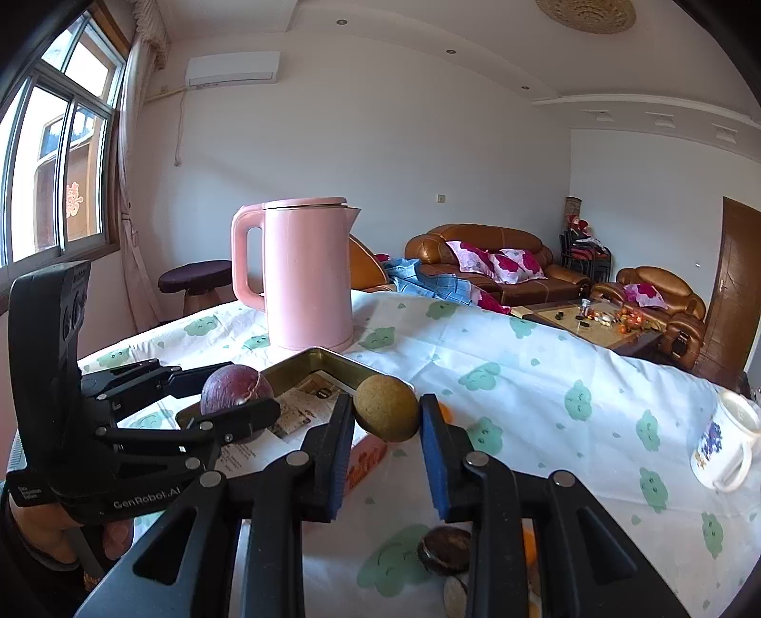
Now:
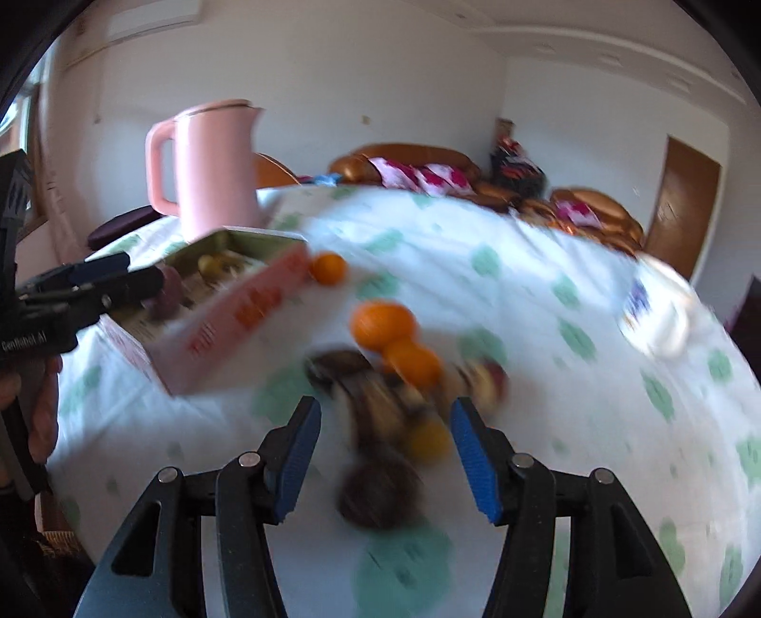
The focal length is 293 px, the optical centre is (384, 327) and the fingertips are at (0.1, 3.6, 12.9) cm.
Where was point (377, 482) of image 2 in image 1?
out of view
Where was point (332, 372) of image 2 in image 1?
[447, 564]
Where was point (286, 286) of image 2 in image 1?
[392, 442]
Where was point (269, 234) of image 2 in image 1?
[369, 366]
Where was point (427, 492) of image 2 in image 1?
out of view
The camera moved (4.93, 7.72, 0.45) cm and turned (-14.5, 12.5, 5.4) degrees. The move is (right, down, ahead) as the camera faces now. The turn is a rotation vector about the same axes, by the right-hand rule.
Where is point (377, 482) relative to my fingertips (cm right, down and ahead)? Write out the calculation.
In image 1: out of view, so can't triangulate
Depth by eye ≈ 12.0 cm
Right of the camera ≈ -0.3 cm
Down from the camera ≈ 7.1 cm
From the fingertips = (right, down, depth) - fingertips = (-0.3, 7.1, 12.0) - (0.1, 3.6, 12.9) = (-0.4, 3.5, -0.9) cm
If I closed now, would that point be between the fingertips? no
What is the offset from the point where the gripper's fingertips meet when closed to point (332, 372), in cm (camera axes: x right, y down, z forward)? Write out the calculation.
In image 1: (447, 564)
Lens distortion: too large to triangulate
Depth by eye ≈ 17.2 cm
Right of the camera = (x - centre x) · depth / focal length = (332 - 384) · 17.2 / 293 = -3.1 cm
Down from the camera = (y - centre y) · depth / focal length = (372 - 327) · 17.2 / 293 = 2.6 cm
From the fingertips = (right, down, depth) - fingertips = (-3.1, 2.6, 17.2) - (0.1, 3.6, 12.9) = (-3.2, -1.0, 4.3) cm
If I closed now, would that point be between the fingertips? no
